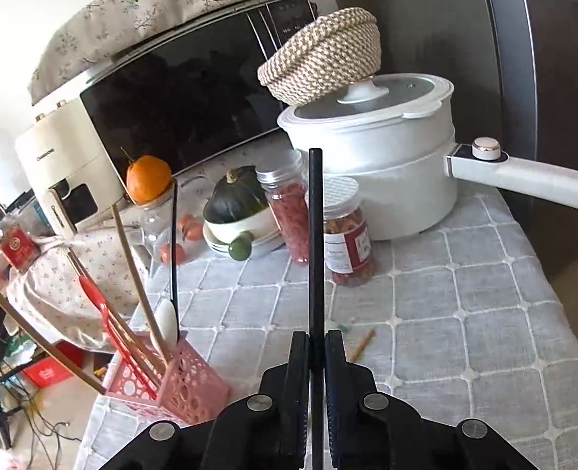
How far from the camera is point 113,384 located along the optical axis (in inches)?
9.45

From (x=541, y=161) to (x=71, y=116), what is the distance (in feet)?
2.845

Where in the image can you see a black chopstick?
[315,248]

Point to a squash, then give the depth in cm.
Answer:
[234, 212], 46.2 cm

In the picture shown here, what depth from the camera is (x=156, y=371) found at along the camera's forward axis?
274 mm

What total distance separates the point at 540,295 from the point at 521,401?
12.4 centimetres

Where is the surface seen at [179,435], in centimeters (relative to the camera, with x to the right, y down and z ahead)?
(-2.7, 4.6, 6.1)

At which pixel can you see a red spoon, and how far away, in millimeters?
[98, 304], 256 millimeters

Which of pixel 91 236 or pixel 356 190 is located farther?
pixel 91 236

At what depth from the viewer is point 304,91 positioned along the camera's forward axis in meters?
0.358

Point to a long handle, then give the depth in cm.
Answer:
(540, 183), 25.6 cm

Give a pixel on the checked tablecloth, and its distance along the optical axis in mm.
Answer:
[471,335], 261 mm

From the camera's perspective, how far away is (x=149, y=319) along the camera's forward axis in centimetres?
22.9

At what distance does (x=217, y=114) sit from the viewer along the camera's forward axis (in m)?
0.548

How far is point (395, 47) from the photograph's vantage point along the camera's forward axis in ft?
1.917

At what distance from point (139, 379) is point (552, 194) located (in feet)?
1.512

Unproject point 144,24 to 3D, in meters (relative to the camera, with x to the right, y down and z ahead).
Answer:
(-0.248, -0.353, 0.404)

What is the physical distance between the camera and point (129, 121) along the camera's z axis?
50.2 centimetres

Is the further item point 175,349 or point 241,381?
point 241,381

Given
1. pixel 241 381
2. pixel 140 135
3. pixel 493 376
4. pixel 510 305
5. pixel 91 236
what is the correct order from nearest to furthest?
1. pixel 493 376
2. pixel 510 305
3. pixel 241 381
4. pixel 140 135
5. pixel 91 236

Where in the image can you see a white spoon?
(166, 317)

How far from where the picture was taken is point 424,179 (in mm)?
342

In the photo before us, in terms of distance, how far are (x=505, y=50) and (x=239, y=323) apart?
530mm
